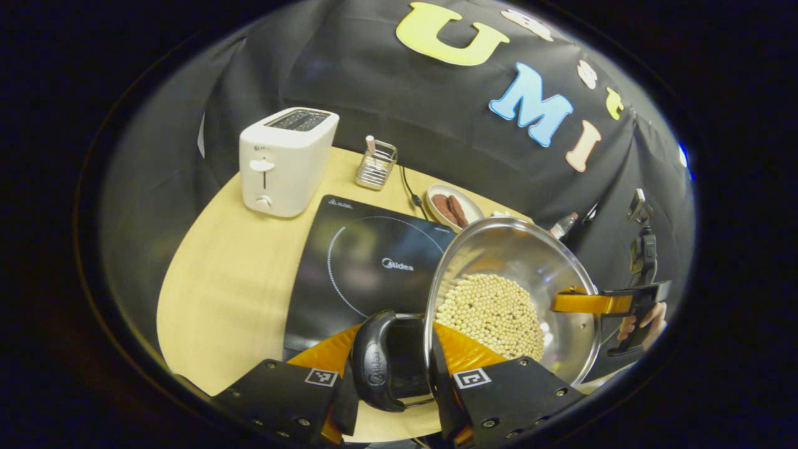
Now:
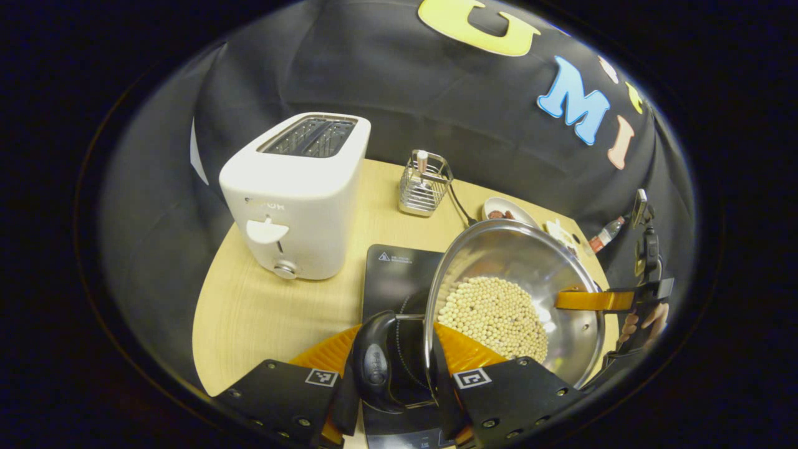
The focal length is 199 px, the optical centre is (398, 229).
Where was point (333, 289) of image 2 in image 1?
[292, 228]
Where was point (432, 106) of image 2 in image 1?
[394, 108]
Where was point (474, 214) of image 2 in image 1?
[419, 194]
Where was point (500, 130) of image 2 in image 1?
[452, 129]
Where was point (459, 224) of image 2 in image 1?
[405, 199]
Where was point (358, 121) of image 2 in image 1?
[330, 115]
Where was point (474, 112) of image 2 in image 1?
[430, 114]
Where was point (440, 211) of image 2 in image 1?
[389, 187]
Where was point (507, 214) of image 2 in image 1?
[451, 198]
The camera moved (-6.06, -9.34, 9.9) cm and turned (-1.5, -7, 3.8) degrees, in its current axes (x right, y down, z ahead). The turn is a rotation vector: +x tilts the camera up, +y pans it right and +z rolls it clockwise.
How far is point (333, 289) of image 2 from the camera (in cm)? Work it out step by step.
Match in image 1: (292, 228)
Lens distortion: too large to triangulate
Depth ≈ 24.2 cm
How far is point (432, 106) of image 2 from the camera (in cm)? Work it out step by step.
Match in image 1: (394, 108)
Lens distortion: too large to triangulate
Depth ≈ 38.7 cm
